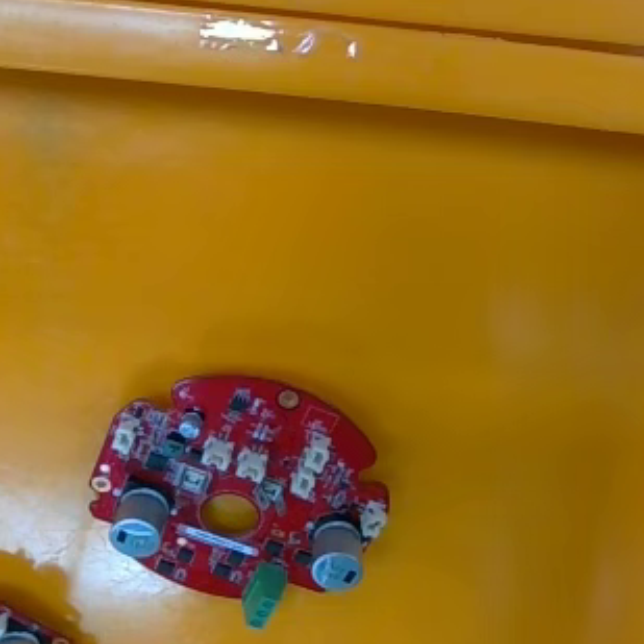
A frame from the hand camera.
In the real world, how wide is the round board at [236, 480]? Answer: 8.6 centimetres
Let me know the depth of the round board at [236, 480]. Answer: 25.4 centimetres
